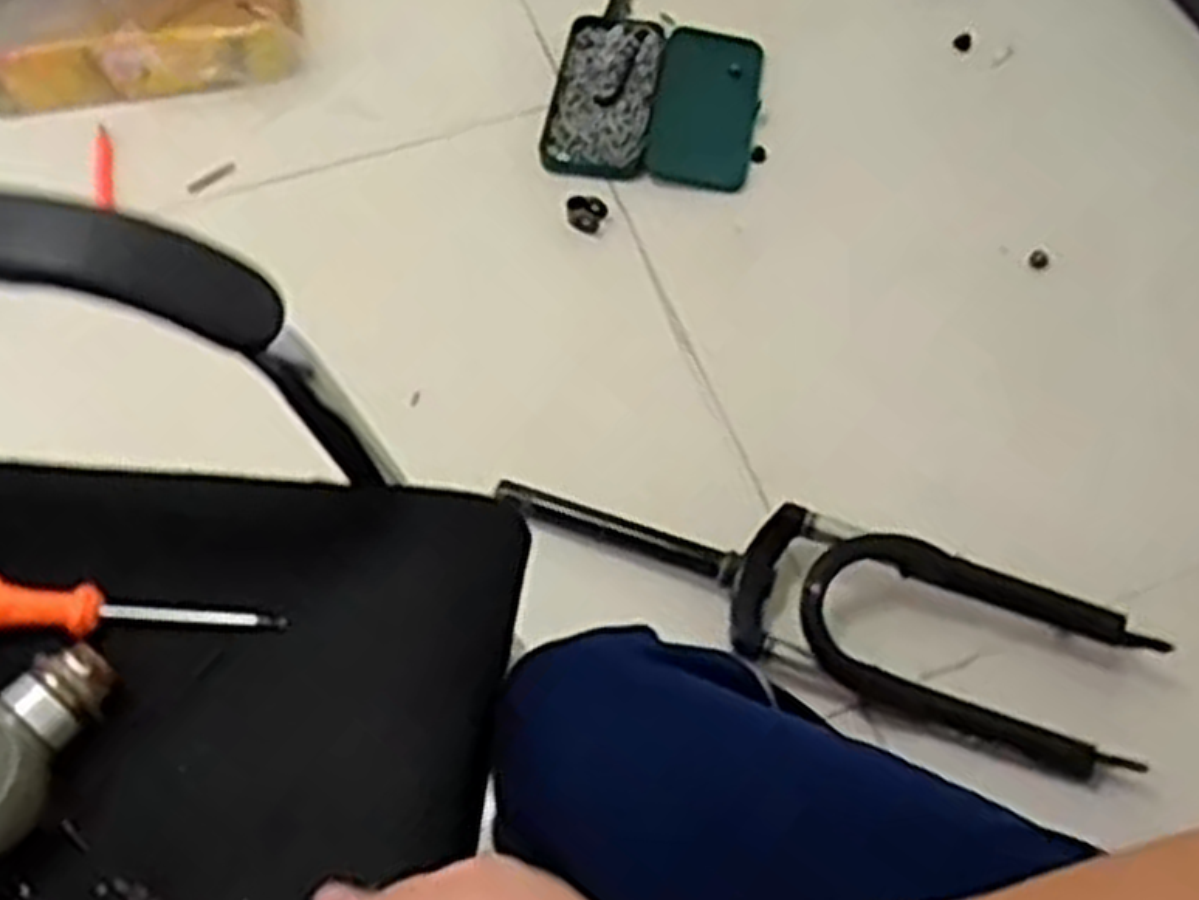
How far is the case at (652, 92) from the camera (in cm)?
151.6
